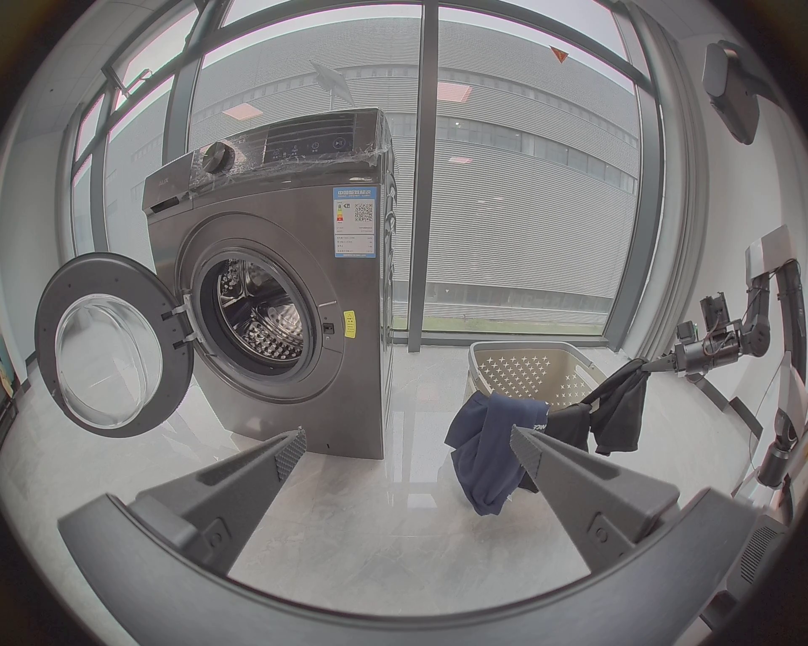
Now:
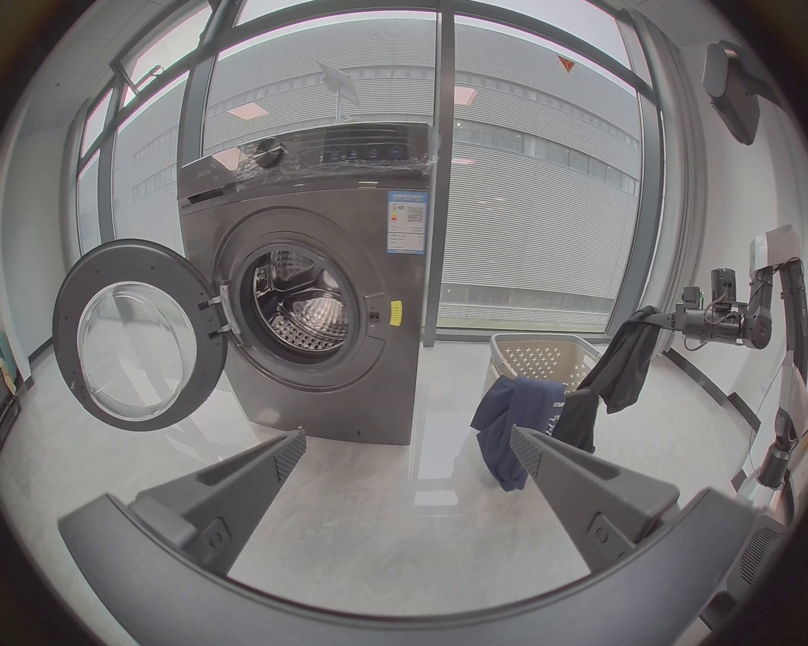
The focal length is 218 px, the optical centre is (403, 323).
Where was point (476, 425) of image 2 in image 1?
[451, 442]
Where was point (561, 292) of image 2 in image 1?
[555, 294]
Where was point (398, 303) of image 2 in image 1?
[351, 313]
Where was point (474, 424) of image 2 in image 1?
[448, 441]
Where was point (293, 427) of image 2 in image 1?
[266, 436]
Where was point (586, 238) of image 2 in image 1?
[582, 237]
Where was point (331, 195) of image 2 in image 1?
[275, 198]
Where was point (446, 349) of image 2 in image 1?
[432, 354]
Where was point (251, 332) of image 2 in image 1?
[215, 341]
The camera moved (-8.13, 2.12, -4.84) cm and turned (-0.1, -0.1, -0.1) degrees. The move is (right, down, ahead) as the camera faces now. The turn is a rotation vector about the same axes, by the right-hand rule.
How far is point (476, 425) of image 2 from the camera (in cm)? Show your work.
In image 1: (451, 442)
Lens distortion: too large to triangulate
Depth by eye: about 56.8 cm
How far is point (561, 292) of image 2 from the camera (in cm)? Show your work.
In image 1: (555, 294)
Lens distortion: too large to triangulate
Depth by eye: about 125.8 cm
